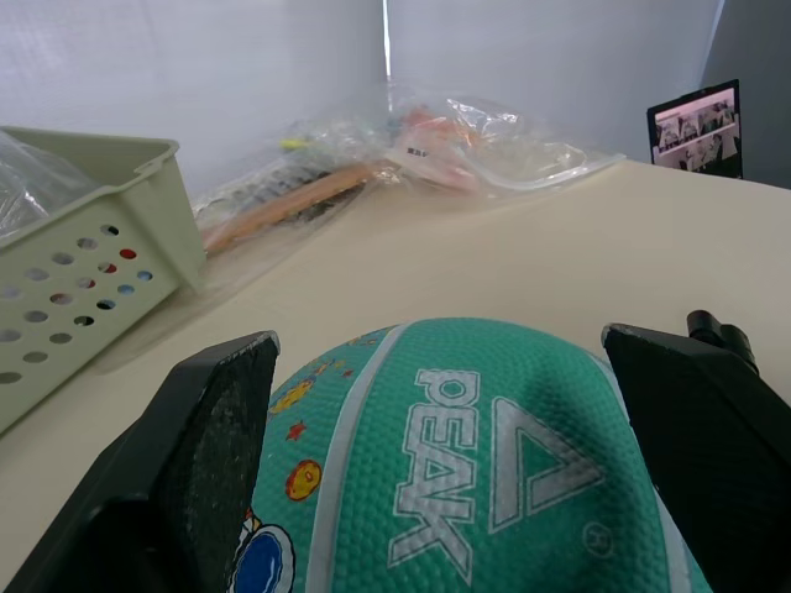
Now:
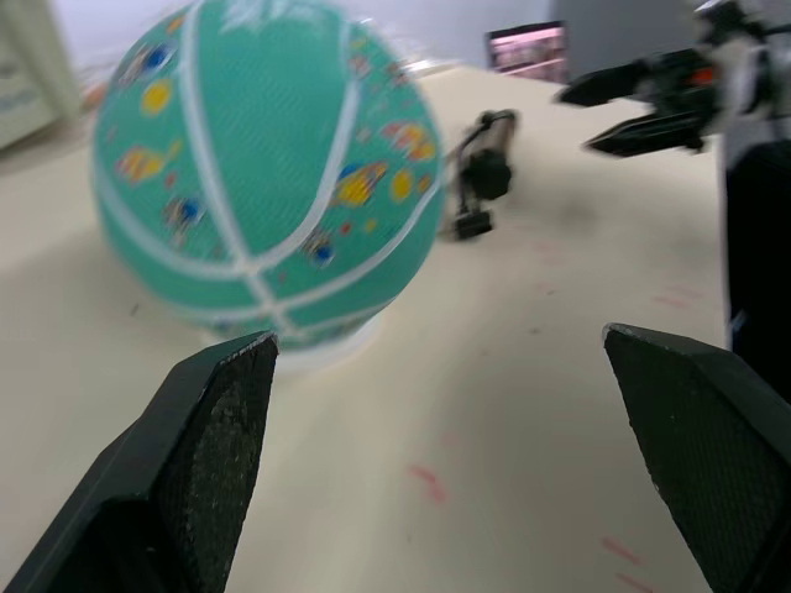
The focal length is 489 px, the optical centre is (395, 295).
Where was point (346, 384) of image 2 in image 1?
out of view
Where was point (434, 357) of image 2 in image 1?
out of view
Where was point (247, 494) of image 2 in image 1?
on the gripper
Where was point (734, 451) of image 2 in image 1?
on the gripper
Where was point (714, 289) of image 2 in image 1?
out of view
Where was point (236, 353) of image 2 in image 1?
on the gripper
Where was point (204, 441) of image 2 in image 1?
on the gripper
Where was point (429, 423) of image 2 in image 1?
out of view
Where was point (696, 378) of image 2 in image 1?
on the gripper
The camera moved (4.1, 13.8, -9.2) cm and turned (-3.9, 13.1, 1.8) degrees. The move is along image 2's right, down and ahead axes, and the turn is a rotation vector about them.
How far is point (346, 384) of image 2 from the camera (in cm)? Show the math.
Match in image 1: out of view, so can't triangulate
Depth by eye ≈ 25.7 cm
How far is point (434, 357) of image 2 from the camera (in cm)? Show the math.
Match in image 1: out of view, so can't triangulate
Depth by eye ≈ 28.0 cm
